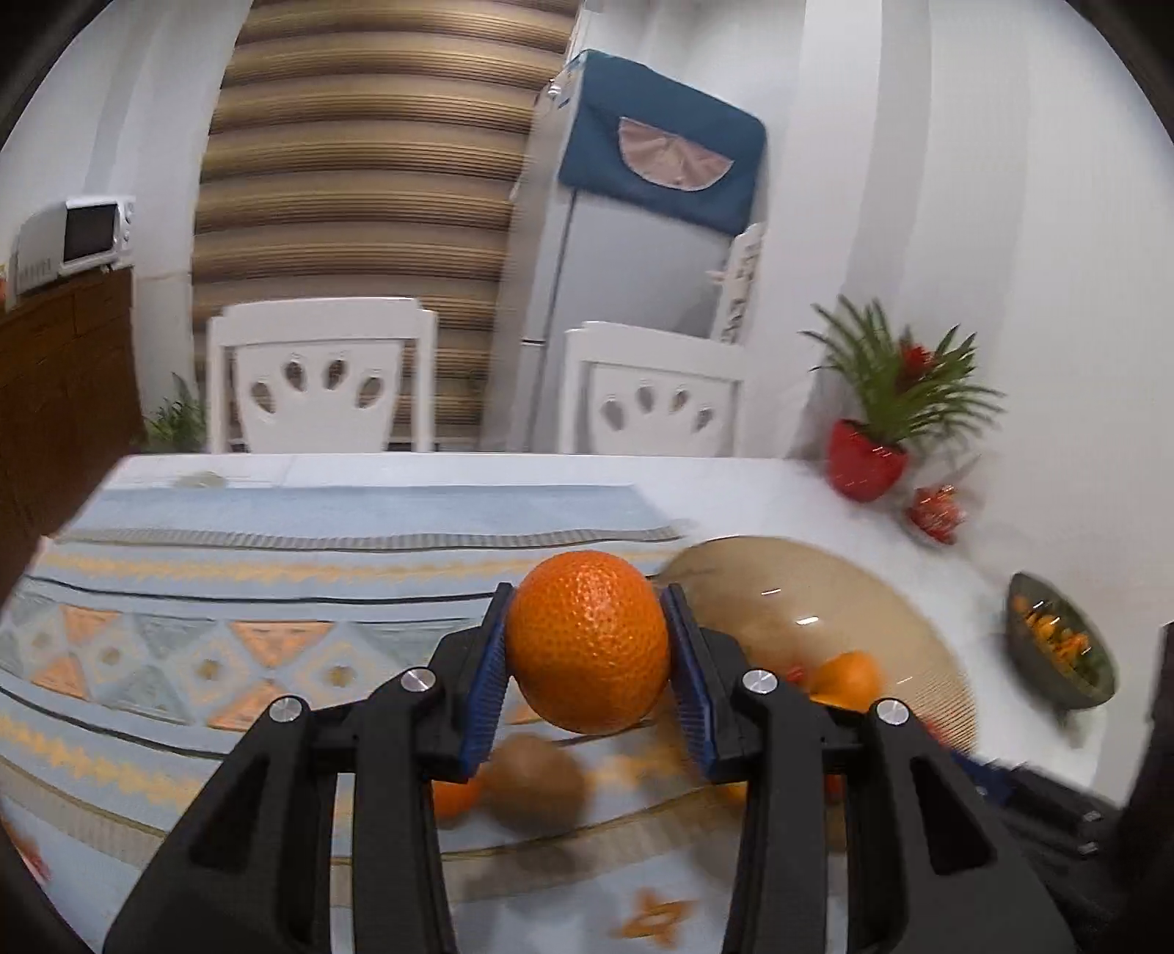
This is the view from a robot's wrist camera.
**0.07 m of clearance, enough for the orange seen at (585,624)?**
yes

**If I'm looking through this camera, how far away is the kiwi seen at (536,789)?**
0.179 m

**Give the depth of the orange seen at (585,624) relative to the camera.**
0.090 m

